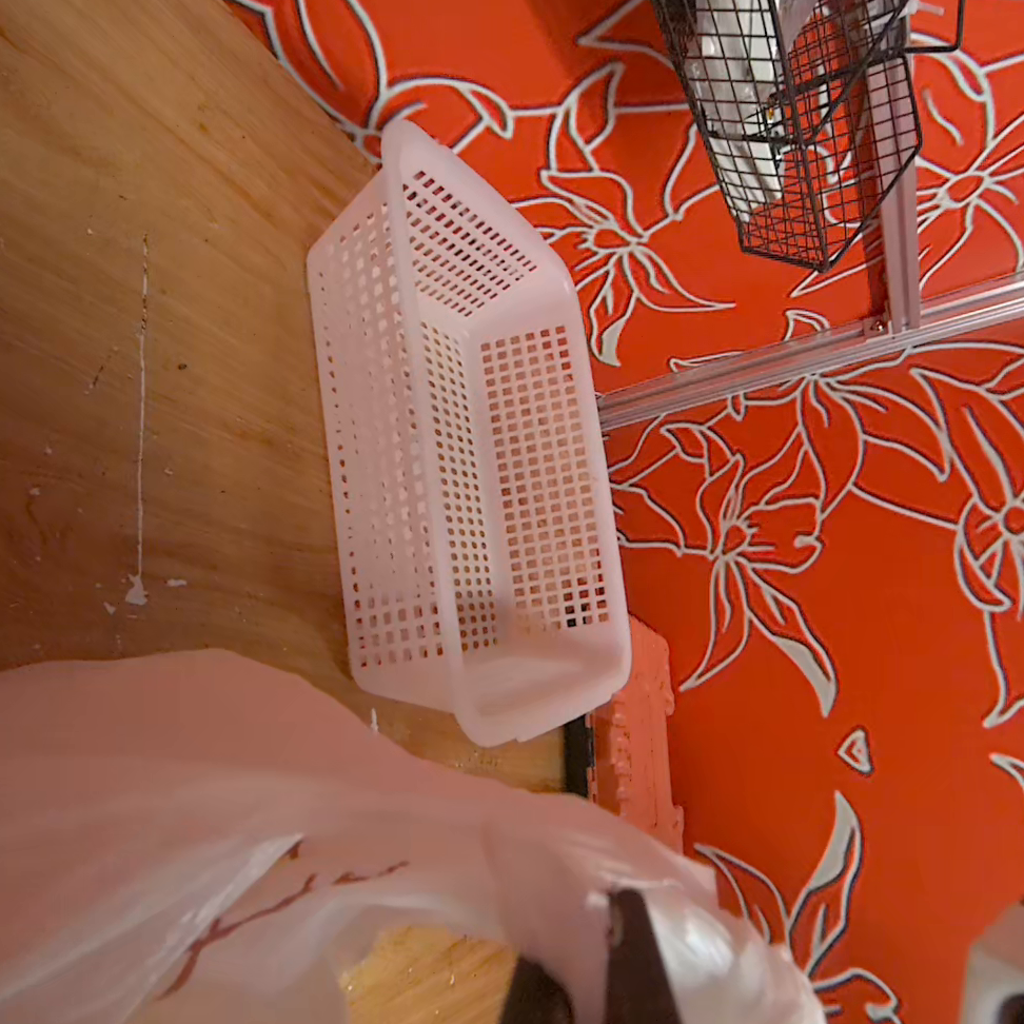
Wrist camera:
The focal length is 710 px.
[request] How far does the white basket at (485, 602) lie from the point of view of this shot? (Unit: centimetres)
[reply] That's 59.2 centimetres.
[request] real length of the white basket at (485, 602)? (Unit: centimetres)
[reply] 34.9 centimetres end to end.
